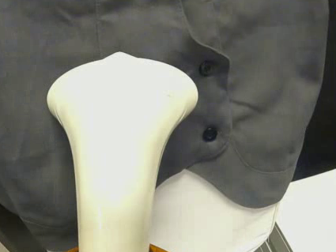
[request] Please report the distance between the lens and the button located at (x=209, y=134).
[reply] 26.4 cm
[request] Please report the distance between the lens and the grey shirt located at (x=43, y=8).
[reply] 17.5 cm
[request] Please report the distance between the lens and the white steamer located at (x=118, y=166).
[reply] 12.6 cm
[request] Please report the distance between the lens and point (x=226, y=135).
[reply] 27.0 cm
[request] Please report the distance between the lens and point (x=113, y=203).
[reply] 11.6 cm
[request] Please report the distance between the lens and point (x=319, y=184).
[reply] 74.7 cm
